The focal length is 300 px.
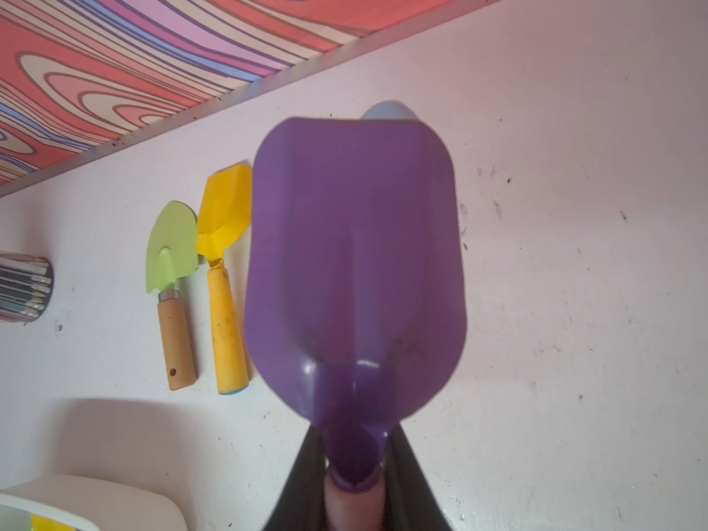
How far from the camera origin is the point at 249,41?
11.87 inches

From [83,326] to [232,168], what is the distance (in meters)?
0.268

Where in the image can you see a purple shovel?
(354,258)

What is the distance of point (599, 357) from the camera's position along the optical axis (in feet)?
0.611

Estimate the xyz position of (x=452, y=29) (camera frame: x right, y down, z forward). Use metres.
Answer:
(0.083, -0.186, 0.252)

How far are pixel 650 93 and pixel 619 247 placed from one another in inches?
3.89

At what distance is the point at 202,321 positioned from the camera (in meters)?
0.298

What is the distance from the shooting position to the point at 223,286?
0.866ft

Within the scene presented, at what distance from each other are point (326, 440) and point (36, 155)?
638 mm

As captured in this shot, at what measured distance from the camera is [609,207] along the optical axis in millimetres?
195

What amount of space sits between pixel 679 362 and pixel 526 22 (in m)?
0.242

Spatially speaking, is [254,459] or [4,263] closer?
[254,459]

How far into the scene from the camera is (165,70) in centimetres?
32.7

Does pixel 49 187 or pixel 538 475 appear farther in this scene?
pixel 49 187

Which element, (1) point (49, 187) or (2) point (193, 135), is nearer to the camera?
(2) point (193, 135)

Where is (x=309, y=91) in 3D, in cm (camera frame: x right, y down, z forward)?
(-4.4, -16.0, 29.4)

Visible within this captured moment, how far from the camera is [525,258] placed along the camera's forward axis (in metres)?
0.208

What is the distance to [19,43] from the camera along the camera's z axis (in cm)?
29.1
